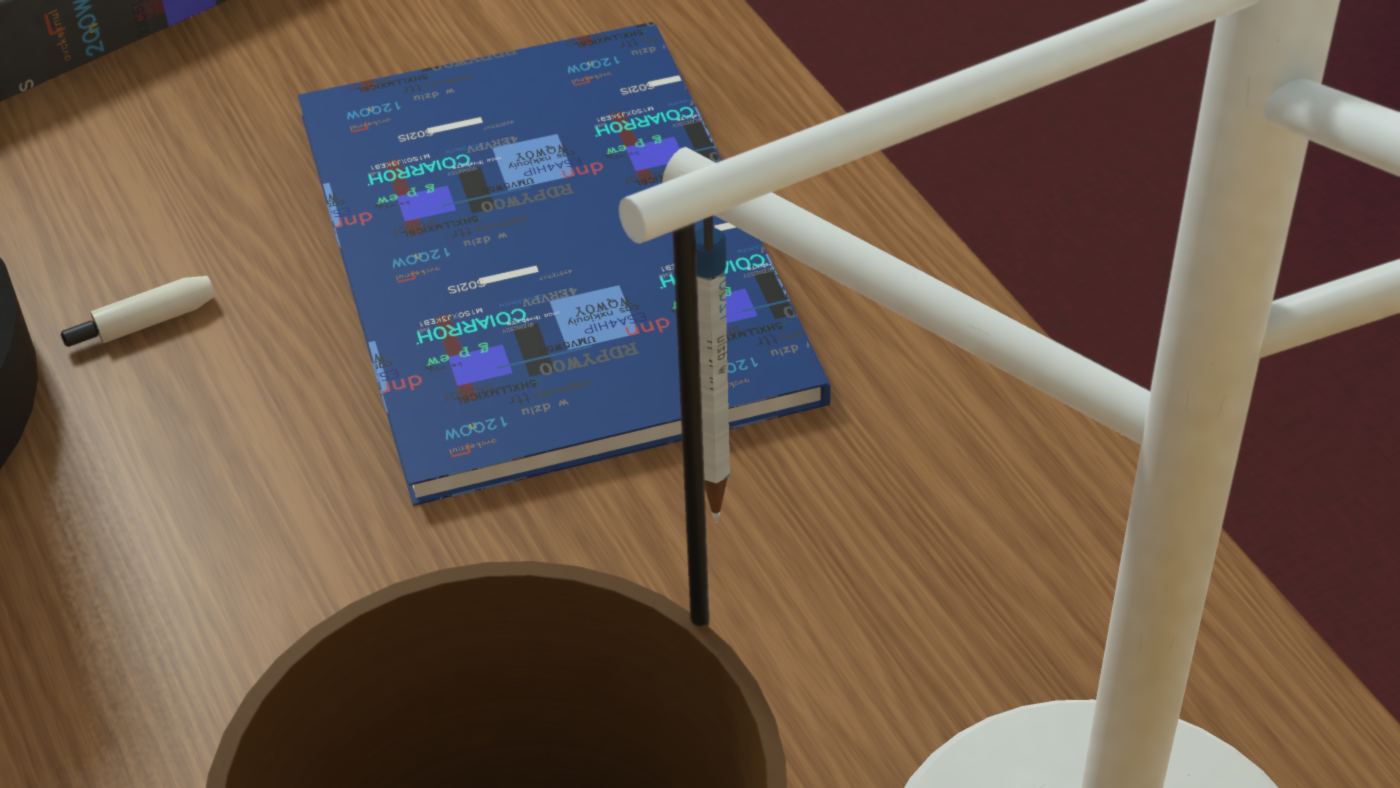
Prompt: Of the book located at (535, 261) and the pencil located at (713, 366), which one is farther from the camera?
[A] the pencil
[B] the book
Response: [B]

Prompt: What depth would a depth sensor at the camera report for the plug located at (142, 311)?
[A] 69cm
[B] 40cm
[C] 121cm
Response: [A]

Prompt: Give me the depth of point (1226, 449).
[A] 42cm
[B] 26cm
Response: [A]

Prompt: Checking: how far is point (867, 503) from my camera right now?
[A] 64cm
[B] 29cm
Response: [A]

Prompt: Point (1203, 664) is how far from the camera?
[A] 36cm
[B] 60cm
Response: [B]

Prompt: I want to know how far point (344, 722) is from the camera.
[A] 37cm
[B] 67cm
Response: [A]

